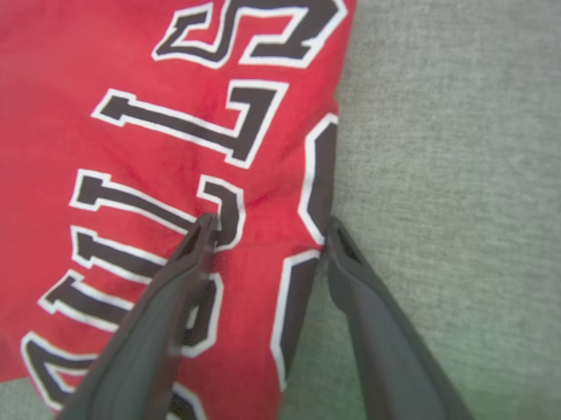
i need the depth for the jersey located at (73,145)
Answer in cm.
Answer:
The camera sees the jersey located at (73,145) at a depth of 10.7 cm.
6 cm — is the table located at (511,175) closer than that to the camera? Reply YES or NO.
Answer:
NO
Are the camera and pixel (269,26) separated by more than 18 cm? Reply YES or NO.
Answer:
NO
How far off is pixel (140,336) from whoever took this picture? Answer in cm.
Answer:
Seen from the camera, pixel (140,336) lies at a depth of 6.2 cm.
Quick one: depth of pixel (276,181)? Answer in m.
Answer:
Pixel (276,181) lies at roughly 0.090 m from the camera.
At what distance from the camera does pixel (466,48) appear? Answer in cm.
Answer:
Along the camera's viewing axis, pixel (466,48) is 9.5 cm out.
